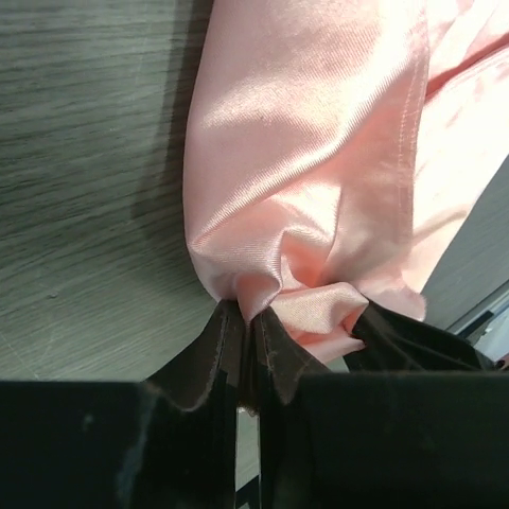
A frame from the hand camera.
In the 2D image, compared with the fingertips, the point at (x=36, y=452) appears lower.
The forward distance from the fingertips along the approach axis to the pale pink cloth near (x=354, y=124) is 0.052 metres.
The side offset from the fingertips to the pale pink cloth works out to 0.040 metres right.
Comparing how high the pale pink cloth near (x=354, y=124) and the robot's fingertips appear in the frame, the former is higher.
